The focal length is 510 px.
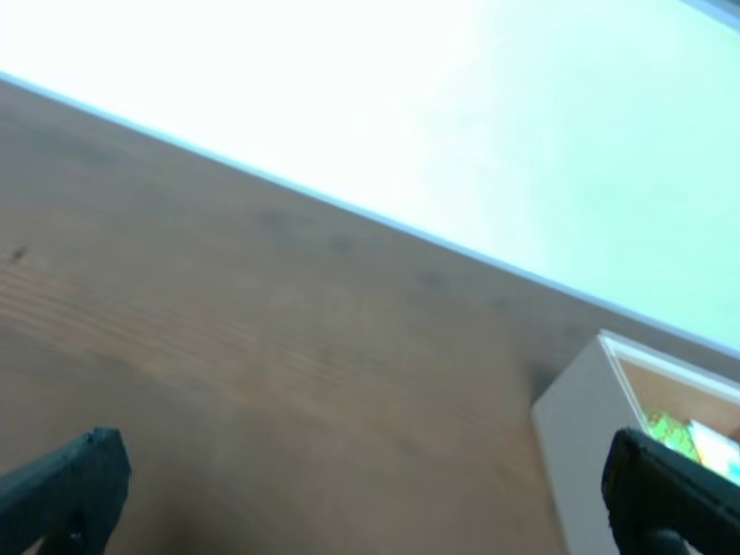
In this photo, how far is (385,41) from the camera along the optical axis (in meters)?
0.54

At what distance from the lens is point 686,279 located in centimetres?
69.6

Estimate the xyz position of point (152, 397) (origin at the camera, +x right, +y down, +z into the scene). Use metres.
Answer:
(-0.143, 0.079, 0.328)

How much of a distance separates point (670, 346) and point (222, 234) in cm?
62.3

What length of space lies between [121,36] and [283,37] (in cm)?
18.0

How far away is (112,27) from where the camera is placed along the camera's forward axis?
0.54 m

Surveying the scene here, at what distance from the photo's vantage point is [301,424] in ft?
1.18

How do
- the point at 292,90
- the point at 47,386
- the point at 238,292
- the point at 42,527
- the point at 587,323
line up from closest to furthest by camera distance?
the point at 42,527 → the point at 47,386 → the point at 238,292 → the point at 292,90 → the point at 587,323

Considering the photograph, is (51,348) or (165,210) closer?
(51,348)

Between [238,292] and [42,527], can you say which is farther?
[238,292]

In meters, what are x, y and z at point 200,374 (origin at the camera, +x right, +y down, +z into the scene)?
(-0.121, 0.069, 0.358)

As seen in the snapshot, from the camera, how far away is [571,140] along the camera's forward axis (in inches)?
23.28

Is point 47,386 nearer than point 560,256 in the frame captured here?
Yes

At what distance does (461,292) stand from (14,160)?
0.48 metres

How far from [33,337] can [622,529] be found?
0.36m

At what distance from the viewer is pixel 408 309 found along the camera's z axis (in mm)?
526

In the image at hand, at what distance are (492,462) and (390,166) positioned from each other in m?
0.36

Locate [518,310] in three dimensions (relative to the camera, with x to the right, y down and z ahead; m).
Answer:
(0.181, 0.041, 0.617)

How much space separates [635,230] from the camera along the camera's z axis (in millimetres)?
657

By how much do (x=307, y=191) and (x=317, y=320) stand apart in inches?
9.24

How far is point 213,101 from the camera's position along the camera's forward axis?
1.902ft

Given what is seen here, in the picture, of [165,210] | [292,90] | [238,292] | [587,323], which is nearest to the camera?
[238,292]

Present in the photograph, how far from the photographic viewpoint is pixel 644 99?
1.850 feet
